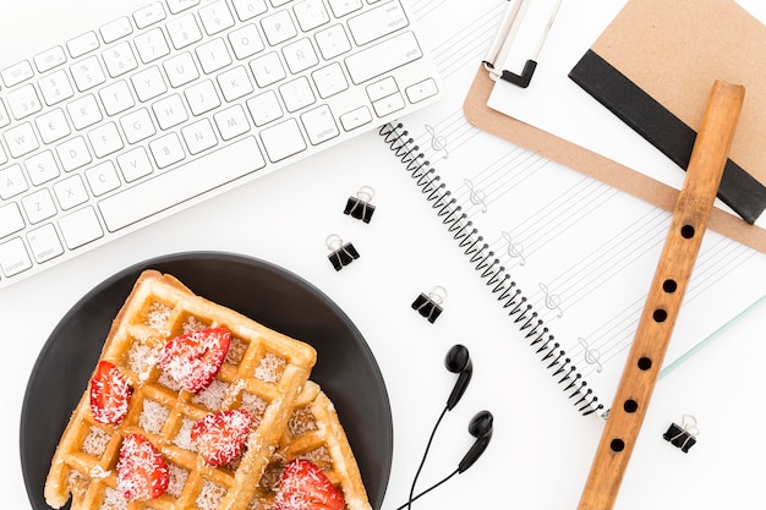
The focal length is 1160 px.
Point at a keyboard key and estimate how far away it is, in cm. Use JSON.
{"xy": [181, 184], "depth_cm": 61.3}
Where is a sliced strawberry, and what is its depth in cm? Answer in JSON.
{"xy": [196, 357], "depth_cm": 59.1}
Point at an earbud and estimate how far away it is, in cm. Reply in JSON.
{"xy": [460, 368], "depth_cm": 64.1}
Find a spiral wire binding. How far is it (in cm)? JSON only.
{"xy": [490, 267], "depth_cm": 63.7}
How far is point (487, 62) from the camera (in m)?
0.63
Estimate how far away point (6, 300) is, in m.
0.65
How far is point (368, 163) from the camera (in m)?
0.65
